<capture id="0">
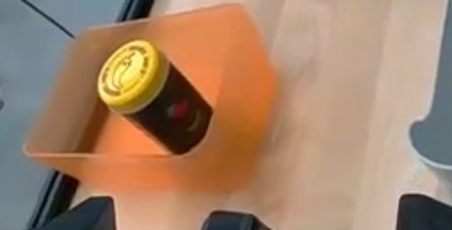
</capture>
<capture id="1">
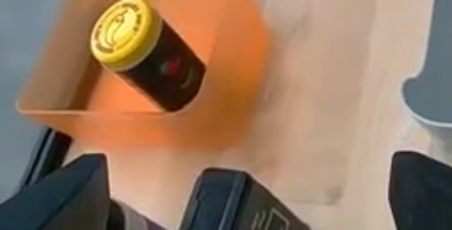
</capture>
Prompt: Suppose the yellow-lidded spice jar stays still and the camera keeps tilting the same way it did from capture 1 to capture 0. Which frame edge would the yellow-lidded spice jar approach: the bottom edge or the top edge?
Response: the bottom edge

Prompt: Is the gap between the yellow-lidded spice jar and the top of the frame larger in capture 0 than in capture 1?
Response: yes

